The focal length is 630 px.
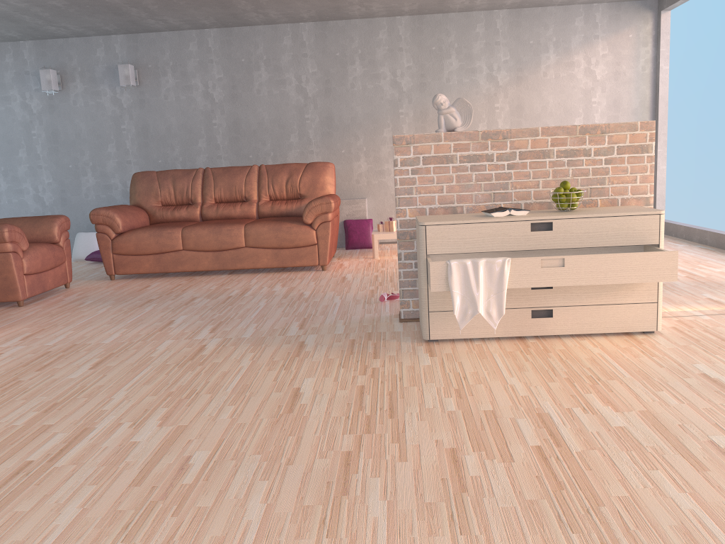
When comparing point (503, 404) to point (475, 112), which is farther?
point (475, 112)

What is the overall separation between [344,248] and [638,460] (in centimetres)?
533

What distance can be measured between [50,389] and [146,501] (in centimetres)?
126

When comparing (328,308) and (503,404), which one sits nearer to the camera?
(503,404)

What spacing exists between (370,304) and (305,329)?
2.17 feet

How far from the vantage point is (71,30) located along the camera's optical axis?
666 centimetres

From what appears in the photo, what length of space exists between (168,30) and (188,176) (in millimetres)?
1860

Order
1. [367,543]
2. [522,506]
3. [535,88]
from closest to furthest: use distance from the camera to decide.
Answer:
1. [367,543]
2. [522,506]
3. [535,88]

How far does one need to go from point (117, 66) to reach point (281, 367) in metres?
5.48

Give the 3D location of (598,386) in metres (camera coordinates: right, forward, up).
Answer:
(0.93, 2.46, -0.45)

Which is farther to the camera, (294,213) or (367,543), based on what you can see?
(294,213)

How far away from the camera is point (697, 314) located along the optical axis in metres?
3.44

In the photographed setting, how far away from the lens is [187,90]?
7.03m

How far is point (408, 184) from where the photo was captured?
349cm

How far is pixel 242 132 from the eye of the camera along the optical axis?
7.08 metres

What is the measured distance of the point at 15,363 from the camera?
3199mm

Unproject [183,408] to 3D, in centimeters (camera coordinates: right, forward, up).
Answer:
(-70, 247, -54)

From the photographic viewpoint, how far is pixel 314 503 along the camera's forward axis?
1.72 m

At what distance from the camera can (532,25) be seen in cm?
676

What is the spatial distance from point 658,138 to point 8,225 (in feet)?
20.6

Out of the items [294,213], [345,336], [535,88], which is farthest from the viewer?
[535,88]

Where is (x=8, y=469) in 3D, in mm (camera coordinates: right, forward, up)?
(-1136, 2012, -634)

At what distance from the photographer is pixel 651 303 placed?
3082 mm
